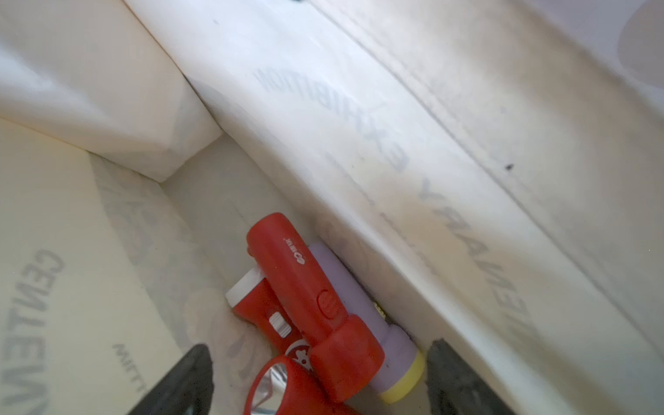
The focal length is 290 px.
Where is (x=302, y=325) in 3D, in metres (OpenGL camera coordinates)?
(-0.020, -0.074, -0.202)

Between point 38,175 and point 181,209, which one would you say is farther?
point 181,209

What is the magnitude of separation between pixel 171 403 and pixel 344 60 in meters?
0.101

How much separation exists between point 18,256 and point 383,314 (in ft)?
0.747

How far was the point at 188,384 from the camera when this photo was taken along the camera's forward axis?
0.266 feet

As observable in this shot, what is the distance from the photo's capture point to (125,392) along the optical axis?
13.3 cm

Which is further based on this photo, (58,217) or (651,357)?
(58,217)

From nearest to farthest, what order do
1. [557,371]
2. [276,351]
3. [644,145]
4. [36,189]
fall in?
[644,145], [557,371], [36,189], [276,351]

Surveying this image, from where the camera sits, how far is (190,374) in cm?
8.2

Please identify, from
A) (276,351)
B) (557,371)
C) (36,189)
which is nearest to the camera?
(557,371)

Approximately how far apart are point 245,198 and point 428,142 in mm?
208

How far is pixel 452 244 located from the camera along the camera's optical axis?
11.7cm

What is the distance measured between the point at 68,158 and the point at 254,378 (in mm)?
185

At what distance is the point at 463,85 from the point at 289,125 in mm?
110

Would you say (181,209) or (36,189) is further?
(181,209)

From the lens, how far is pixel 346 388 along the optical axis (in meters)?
0.186

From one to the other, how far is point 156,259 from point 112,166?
0.073 metres

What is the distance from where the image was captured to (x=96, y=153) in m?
0.189

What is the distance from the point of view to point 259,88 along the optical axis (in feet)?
0.501

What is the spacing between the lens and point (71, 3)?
0.104 metres

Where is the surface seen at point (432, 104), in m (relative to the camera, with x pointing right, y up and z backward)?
(0.027, 0.026, -0.078)

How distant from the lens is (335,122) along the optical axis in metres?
0.125

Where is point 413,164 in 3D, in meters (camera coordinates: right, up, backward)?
(0.028, 0.014, -0.101)
